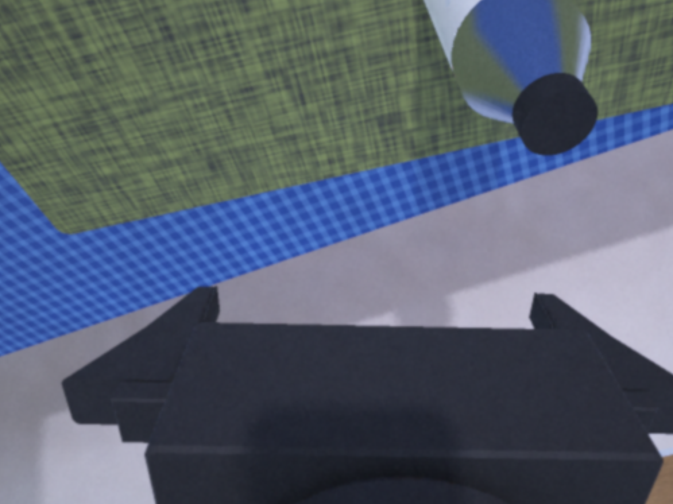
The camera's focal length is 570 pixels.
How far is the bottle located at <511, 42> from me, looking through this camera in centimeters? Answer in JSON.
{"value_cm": 23.5}
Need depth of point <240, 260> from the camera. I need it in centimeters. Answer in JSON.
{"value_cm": 49.8}
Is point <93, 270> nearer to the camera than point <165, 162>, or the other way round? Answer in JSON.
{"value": "point <165, 162>"}
